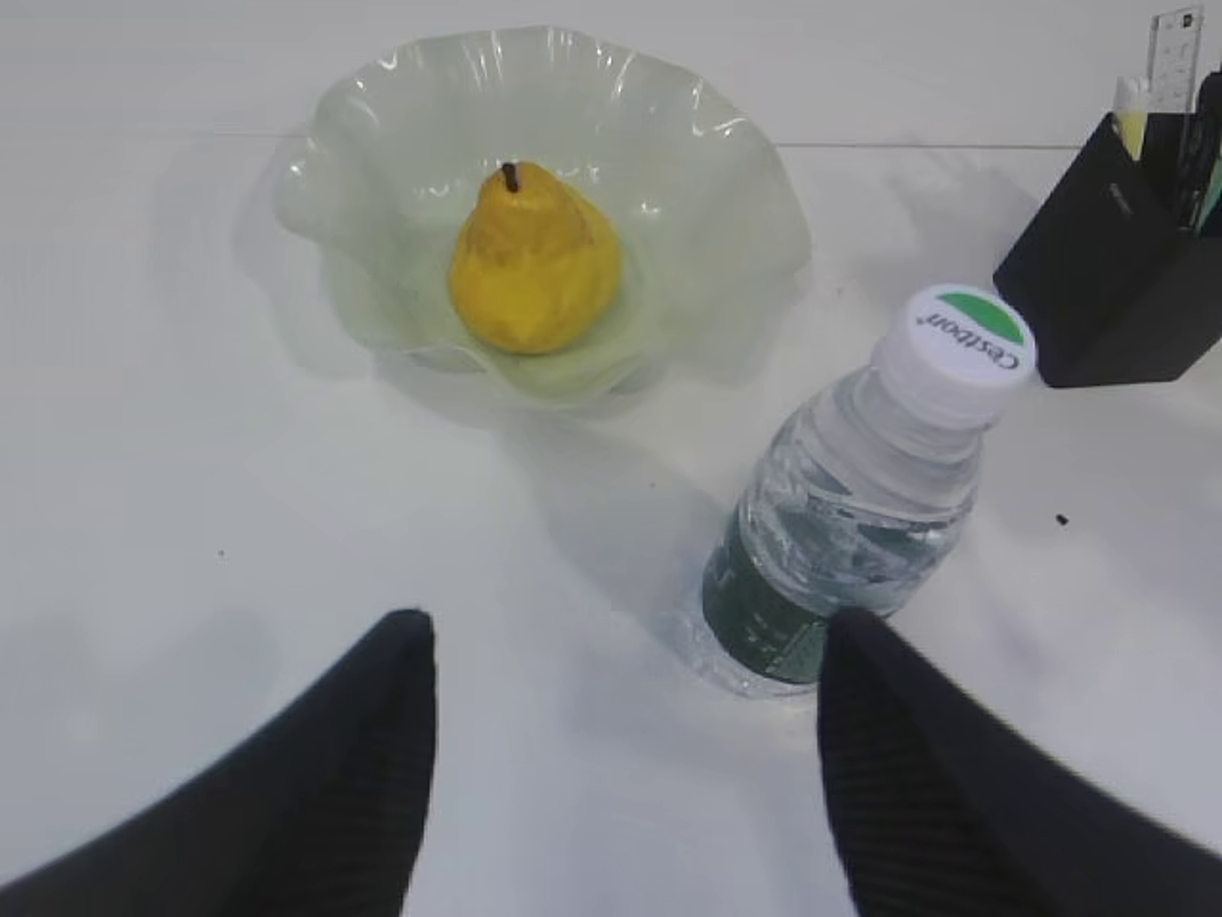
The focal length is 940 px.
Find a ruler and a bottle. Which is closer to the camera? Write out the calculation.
Ruler: pixel (1169, 42), depth ≈ 38.9 cm
Bottle: pixel (860, 497), depth ≈ 24.2 cm
Comparison: 24.2 < 38.9
Closer: bottle
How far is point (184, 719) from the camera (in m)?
0.31
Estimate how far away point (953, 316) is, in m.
0.21
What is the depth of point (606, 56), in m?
0.45
